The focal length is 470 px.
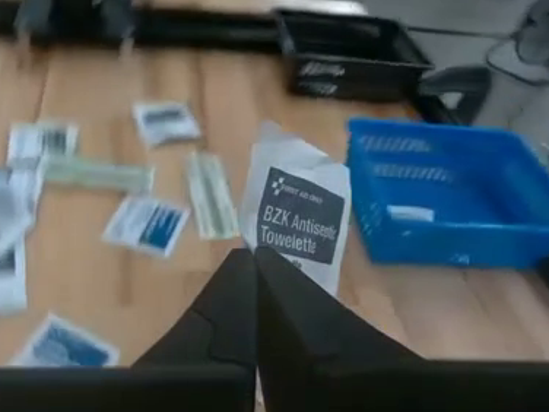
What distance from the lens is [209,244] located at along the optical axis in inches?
13.13

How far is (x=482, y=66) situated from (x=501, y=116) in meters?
2.075

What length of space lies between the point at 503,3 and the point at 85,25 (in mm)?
3825

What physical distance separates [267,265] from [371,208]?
10.17 inches

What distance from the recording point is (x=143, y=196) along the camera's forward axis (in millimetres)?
349

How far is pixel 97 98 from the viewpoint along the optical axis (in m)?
0.422

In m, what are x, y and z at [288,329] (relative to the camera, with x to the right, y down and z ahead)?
(0.002, 0.019, 0.075)

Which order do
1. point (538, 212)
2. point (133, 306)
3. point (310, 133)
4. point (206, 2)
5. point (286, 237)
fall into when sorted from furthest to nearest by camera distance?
point (206, 2), point (310, 133), point (538, 212), point (133, 306), point (286, 237)

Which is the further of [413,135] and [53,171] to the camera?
[413,135]

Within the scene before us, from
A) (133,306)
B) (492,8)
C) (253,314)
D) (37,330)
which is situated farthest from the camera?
(492,8)

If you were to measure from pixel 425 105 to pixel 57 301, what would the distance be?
0.411 meters

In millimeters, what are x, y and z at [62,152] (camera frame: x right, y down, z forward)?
(-170, -42, 357)

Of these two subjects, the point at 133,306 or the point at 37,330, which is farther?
the point at 133,306

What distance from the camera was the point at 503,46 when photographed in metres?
2.885

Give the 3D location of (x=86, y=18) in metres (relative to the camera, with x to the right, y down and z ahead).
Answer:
(-0.199, -0.200, 0.473)

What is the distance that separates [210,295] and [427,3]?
369.1 centimetres

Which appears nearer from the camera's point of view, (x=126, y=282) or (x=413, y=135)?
(x=126, y=282)

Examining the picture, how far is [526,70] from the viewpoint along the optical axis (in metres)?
2.798

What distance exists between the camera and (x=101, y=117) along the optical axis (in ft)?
1.322

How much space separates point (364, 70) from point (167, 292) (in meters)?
0.312

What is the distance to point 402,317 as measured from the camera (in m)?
0.330

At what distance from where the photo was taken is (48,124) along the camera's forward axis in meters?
0.379

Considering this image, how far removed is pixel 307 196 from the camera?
12.8 cm
